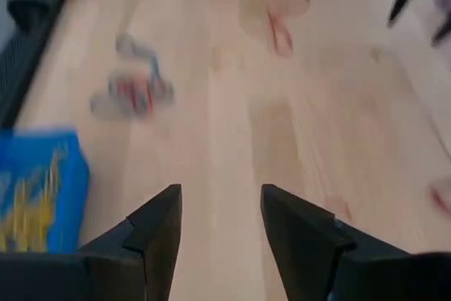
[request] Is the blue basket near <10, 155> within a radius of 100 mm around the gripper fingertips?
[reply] no
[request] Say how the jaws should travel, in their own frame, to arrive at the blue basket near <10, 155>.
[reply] 207 mm to the left, 42 mm down, 164 mm forward
